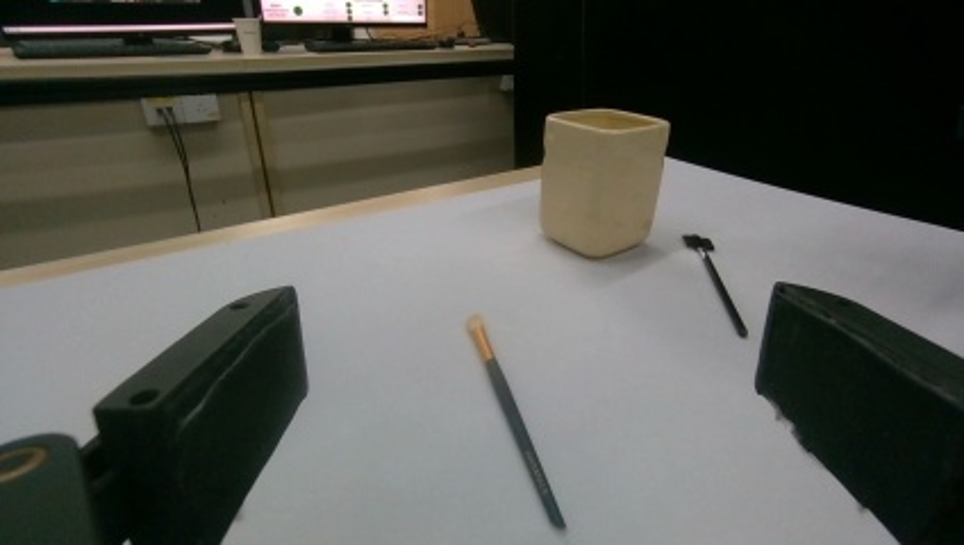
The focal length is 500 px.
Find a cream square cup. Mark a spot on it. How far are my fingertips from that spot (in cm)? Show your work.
Where the fingertips would meet: at (524, 305), depth ≈ 11.4 cm
Cream square cup: at (603, 178), depth ≈ 38.8 cm
Forward = object depth - fingertip depth = 38.8 - 11.4 = 27.4 cm
Right of the fingertips ≈ 8.5 cm
Down from the fingertips ≈ -8.2 cm
Straight-line distance = √(forward² + right² + down²) = √(27.4² + 8.5² + (-8.2)²) = 29.8 cm
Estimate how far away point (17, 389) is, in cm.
27.1
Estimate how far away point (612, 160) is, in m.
0.380
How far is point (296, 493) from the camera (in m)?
0.215
